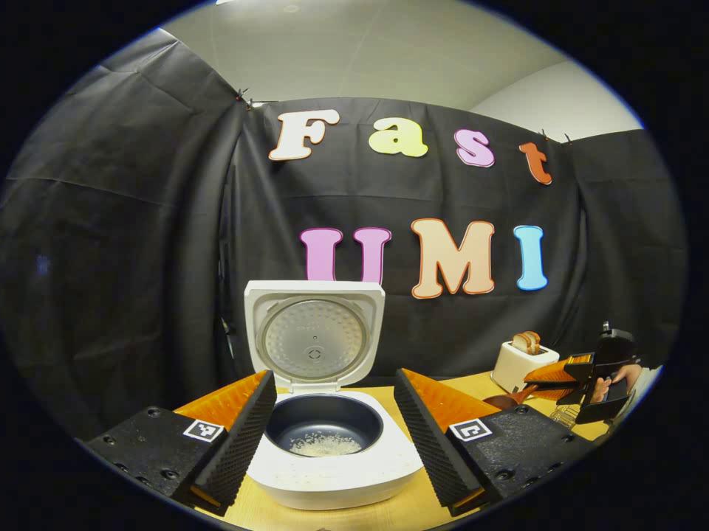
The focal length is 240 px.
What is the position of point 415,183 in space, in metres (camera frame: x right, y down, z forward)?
(0.218, -0.327, 0.765)

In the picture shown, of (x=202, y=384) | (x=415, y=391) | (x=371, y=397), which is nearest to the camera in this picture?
(x=415, y=391)

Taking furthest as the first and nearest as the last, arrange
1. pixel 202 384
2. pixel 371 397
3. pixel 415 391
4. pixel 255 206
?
pixel 255 206
pixel 202 384
pixel 371 397
pixel 415 391

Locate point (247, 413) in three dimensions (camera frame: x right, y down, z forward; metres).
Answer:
(-0.050, 0.081, 0.083)

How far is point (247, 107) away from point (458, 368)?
1.585 metres

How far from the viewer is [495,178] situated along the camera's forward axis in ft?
2.537

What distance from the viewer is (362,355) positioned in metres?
0.417

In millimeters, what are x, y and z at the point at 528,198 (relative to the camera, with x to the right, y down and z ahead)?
(762, -330, 780)

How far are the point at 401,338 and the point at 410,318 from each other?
8.1 cm

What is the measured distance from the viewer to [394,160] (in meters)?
0.775

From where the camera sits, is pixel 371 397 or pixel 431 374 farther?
pixel 431 374

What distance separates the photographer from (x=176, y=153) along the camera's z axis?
1.449 feet

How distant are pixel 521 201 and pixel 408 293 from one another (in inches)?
26.32

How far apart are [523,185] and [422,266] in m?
0.661

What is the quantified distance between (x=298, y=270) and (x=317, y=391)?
49.2 centimetres

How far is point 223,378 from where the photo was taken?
656 millimetres

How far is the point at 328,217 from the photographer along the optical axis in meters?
0.792

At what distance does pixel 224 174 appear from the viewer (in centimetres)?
68.8

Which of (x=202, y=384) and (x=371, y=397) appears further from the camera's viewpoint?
(x=202, y=384)

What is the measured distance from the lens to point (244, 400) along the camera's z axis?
96mm

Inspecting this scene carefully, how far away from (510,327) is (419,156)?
81.2 centimetres

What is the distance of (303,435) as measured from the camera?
34.7 cm
